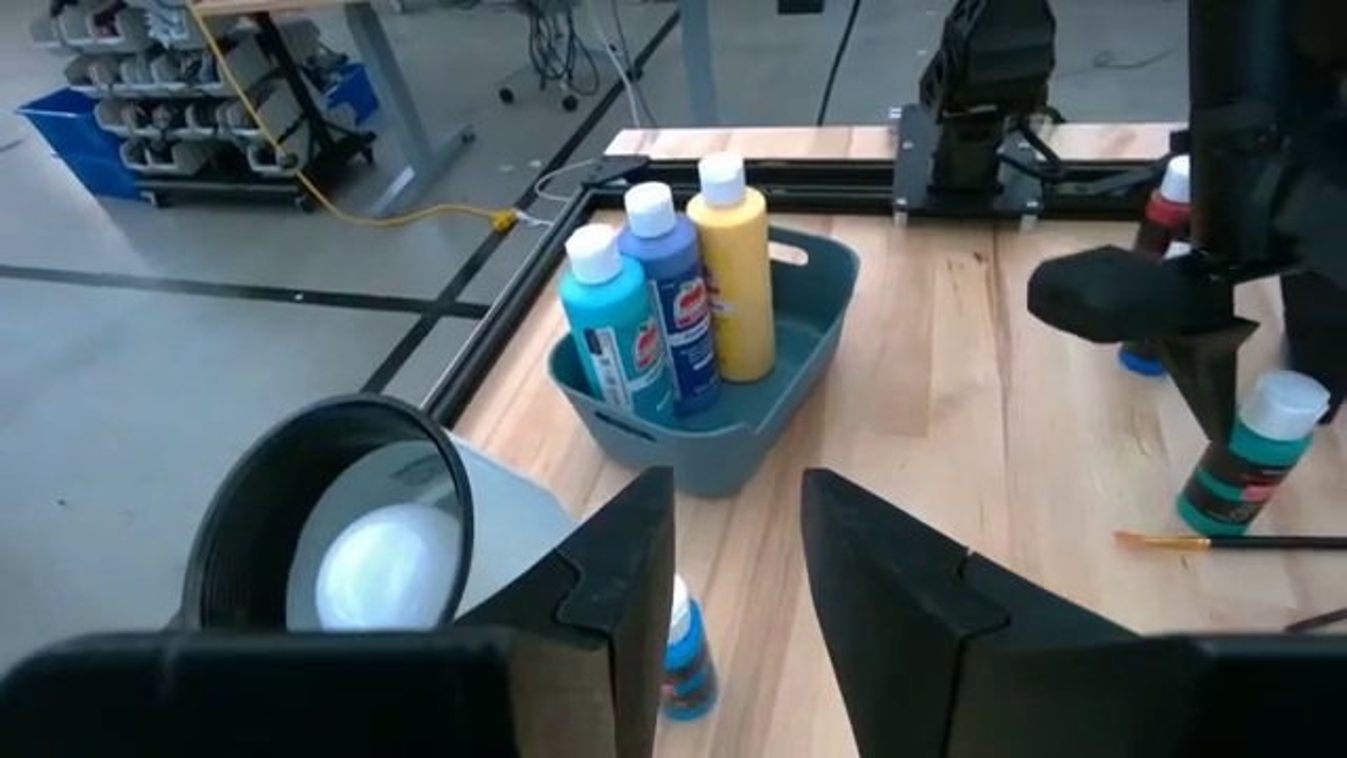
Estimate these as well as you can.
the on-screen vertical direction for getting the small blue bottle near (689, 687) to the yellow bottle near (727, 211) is up
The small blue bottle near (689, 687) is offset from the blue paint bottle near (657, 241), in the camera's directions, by 1.8 cm to the right, 22.8 cm down and 8.7 cm back.
